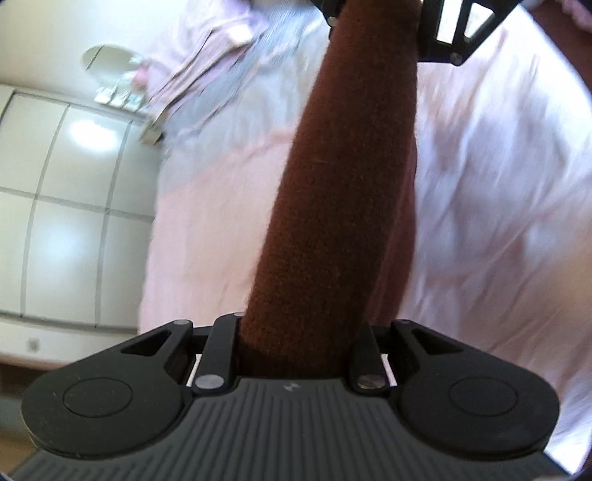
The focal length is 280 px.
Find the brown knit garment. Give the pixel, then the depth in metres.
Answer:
[344,207], 0.082 metres

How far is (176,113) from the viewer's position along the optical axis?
1150 mm

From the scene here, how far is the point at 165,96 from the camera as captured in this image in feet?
3.437

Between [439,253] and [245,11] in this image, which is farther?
[245,11]

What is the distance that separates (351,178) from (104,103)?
2.352 meters

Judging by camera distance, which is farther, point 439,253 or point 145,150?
point 145,150

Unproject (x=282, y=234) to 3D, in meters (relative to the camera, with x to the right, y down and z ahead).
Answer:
(-0.003, 0.000, 0.086)

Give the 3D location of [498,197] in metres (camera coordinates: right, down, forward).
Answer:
(0.237, -0.042, 0.248)

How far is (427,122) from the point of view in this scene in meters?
0.332

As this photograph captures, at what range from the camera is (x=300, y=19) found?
0.636m

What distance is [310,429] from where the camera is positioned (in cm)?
4.6

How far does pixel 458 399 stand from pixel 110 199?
216.5cm

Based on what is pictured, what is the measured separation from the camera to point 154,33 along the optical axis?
3.838ft

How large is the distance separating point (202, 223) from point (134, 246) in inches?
52.80

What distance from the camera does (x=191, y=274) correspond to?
2.726ft

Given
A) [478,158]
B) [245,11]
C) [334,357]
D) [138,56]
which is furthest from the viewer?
[138,56]

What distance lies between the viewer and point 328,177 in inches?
3.29

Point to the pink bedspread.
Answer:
(499, 207)

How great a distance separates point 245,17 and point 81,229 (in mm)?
1717
